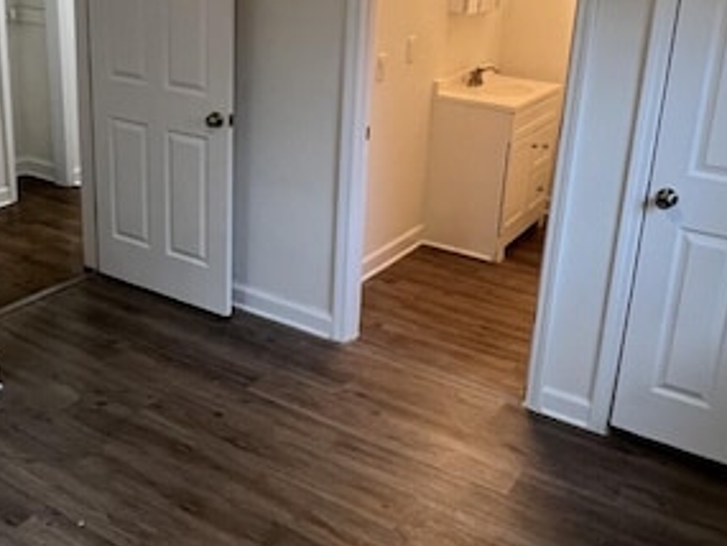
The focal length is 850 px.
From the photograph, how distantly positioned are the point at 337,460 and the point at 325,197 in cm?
107

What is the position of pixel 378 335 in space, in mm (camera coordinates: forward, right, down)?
(3737, 55, 258)

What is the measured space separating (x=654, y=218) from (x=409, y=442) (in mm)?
1111

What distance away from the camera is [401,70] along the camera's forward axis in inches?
159

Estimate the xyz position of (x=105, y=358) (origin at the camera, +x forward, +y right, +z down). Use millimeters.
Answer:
(3364, -1039, 335)

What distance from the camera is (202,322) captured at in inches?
146

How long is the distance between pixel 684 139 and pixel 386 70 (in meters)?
1.60

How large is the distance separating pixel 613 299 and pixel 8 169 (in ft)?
11.6

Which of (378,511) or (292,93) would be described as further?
(292,93)

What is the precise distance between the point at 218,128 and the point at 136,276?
93 centimetres

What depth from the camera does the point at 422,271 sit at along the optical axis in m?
4.40

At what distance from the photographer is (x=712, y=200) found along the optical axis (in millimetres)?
2700

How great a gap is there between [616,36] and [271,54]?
1.34 meters

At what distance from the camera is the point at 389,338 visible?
372cm

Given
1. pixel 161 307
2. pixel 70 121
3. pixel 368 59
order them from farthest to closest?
pixel 70 121 → pixel 161 307 → pixel 368 59

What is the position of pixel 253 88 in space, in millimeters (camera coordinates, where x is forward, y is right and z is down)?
(3428, -461, -774)

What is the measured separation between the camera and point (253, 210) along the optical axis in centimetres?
366

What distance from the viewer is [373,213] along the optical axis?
420 centimetres

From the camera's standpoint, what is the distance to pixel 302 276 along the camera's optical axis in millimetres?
3640

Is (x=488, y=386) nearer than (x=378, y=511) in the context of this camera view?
No

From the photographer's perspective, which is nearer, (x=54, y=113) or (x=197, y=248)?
(x=197, y=248)

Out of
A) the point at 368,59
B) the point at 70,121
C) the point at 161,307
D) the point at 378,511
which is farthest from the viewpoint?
the point at 70,121

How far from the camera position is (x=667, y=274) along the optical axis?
285 centimetres
